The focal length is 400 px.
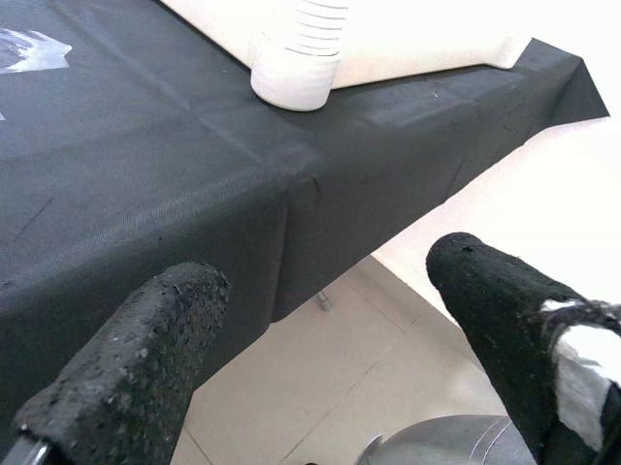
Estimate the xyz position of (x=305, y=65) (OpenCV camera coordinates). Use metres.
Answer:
(-0.005, -0.105, 0.247)

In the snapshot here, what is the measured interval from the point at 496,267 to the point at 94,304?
139 mm

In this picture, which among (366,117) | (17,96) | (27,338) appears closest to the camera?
(27,338)

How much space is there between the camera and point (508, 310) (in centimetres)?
7.1

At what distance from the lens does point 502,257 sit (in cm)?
8.3

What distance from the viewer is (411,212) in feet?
1.131

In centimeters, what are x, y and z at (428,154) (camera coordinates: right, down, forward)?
(9.3, -6.2, 31.3)

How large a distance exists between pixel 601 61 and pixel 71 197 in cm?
71.6

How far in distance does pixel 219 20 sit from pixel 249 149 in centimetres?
13.7

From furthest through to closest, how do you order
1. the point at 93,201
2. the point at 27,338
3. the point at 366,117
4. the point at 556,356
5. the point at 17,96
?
1. the point at 366,117
2. the point at 17,96
3. the point at 93,201
4. the point at 27,338
5. the point at 556,356

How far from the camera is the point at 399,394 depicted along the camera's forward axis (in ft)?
2.928

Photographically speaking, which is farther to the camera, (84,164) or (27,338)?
(84,164)

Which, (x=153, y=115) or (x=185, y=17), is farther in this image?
(x=185, y=17)

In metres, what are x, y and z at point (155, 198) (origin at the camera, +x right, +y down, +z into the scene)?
(-0.070, -0.015, 0.176)

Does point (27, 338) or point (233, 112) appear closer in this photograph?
point (27, 338)

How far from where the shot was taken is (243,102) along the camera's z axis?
9.98 inches

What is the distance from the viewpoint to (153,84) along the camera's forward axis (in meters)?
0.244

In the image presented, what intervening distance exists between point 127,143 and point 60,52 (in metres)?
0.108

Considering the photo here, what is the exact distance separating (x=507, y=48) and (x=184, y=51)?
1.294ft

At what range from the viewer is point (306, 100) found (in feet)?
0.852

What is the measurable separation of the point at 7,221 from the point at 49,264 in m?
0.029

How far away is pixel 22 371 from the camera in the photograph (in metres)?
0.134

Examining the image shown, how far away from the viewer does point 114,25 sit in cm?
28.9
